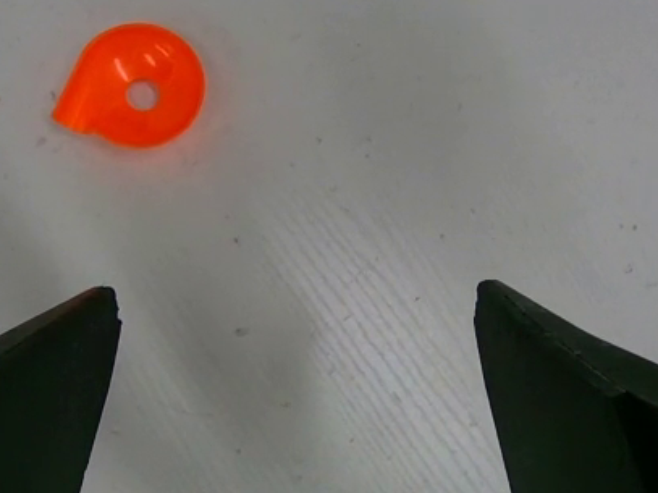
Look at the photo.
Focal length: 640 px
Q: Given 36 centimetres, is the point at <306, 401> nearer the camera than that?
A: Yes.
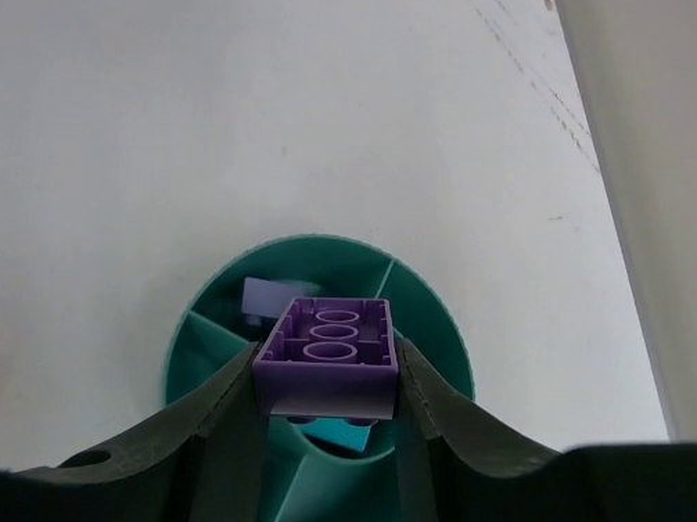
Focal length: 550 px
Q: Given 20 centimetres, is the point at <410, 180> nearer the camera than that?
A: No.
